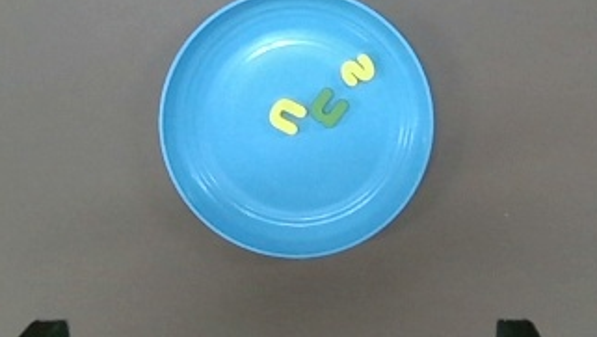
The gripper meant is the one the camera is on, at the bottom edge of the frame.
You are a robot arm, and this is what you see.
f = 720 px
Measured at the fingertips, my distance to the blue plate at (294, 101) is 372mm.
